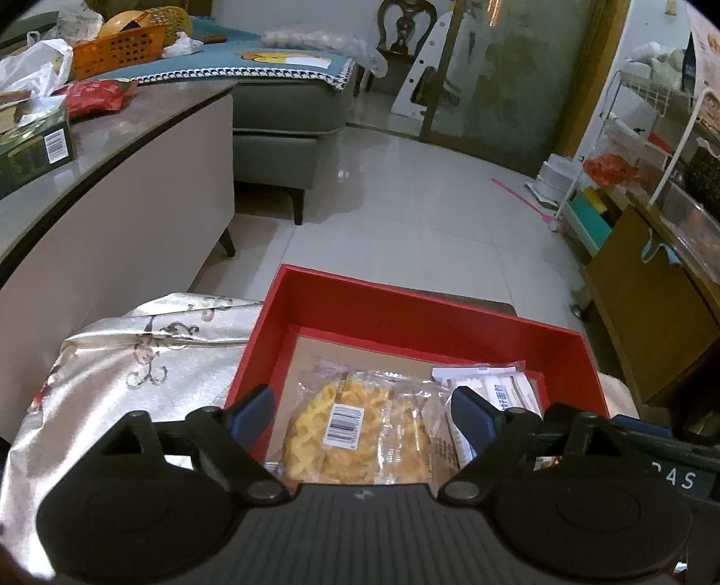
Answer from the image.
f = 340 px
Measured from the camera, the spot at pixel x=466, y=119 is 1472 mm away.
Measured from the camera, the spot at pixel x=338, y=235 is 868 mm away.
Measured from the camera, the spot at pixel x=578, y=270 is 1014 mm away.
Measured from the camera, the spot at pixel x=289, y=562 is 41 mm away.
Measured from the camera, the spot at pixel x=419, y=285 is 799 mm away.
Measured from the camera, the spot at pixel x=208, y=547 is 41 mm away.
